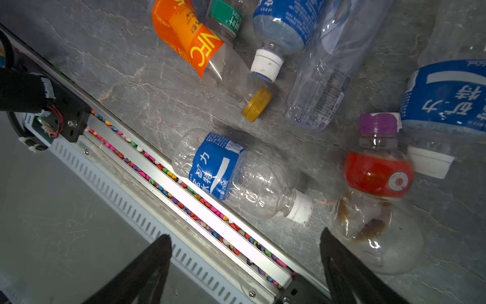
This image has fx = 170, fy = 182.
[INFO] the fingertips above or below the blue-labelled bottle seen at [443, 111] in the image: below
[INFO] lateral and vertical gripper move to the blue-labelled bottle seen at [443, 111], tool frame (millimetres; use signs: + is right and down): (161, -49)
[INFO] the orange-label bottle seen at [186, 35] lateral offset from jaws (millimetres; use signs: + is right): -56
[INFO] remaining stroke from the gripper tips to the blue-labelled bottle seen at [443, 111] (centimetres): 7.1
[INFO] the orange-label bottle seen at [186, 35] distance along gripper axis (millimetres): 136
